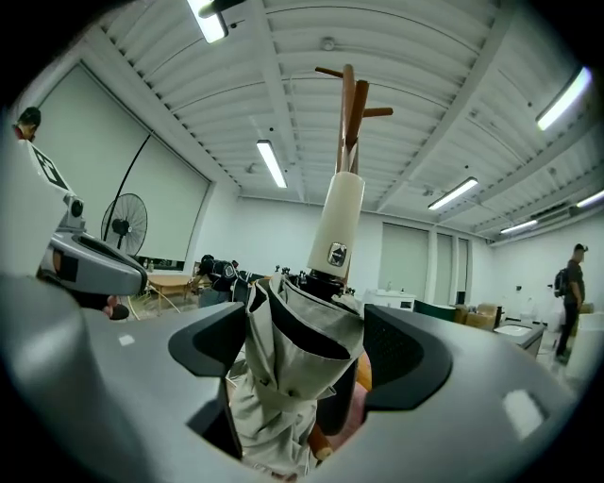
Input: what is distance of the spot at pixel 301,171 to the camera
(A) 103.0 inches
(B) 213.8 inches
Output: A
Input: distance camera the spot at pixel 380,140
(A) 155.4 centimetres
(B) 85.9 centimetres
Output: A
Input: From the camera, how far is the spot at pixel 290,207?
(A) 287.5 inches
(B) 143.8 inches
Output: B
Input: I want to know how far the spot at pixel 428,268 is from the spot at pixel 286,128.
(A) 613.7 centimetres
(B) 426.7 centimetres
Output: B
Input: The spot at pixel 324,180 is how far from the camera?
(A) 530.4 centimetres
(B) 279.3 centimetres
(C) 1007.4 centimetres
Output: B
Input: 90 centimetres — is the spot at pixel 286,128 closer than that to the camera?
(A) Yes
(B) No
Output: B
